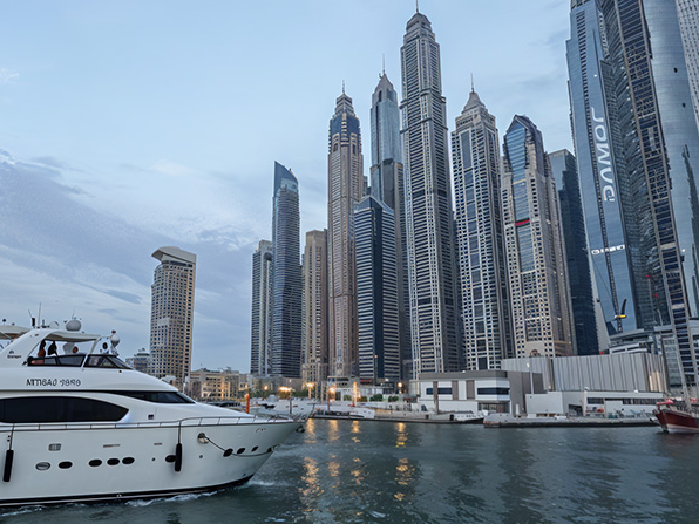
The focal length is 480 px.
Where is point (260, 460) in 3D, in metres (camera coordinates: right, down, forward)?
(-3.94, 8.76, 20.30)

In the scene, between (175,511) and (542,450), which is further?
(542,450)

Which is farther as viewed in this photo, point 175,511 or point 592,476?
point 592,476

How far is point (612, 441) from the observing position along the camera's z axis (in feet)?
177

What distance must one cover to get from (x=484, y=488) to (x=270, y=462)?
13.4 meters

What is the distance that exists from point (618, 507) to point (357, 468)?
1419 centimetres

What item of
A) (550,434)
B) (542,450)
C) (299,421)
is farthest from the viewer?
(550,434)

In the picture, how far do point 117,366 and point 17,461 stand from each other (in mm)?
4666

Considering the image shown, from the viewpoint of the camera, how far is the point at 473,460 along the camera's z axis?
34244 mm

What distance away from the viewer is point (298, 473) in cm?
2584

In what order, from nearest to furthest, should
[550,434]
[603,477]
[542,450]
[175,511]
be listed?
[175,511] → [603,477] → [542,450] → [550,434]

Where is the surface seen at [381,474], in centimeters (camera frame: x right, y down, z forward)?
(169, 1216, 2682)

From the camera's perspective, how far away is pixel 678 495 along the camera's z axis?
22.8 meters

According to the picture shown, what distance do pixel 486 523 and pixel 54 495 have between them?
49.2 ft

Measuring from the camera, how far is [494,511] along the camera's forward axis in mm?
18228

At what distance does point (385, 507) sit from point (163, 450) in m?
8.82

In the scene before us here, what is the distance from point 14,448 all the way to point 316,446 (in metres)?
30.5

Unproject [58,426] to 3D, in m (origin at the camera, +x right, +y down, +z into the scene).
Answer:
(-10.41, 5.94, 16.10)

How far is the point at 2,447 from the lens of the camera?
15.3 m

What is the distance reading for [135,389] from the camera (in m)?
17.9

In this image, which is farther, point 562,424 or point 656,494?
point 562,424

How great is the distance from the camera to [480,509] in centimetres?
1854

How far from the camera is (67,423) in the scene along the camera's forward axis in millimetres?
16300
